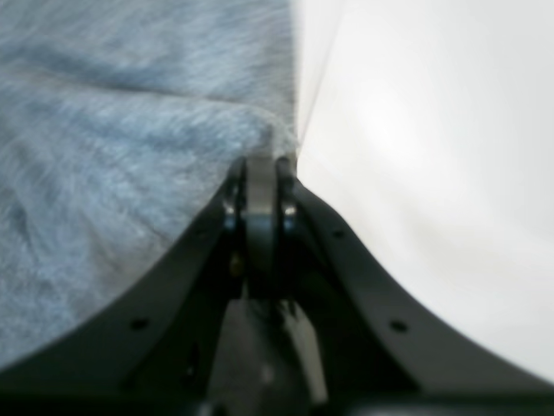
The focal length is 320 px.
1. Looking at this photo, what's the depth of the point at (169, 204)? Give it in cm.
14.5 cm
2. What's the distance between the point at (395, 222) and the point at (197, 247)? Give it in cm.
11.0 cm
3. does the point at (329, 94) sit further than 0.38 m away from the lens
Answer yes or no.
no
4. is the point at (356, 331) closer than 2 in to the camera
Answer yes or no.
no
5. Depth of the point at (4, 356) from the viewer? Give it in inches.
6.2 in
